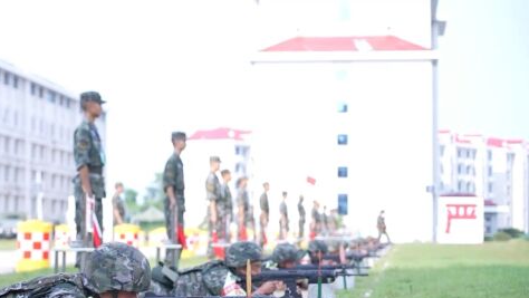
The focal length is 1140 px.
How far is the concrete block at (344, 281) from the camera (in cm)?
1580.9
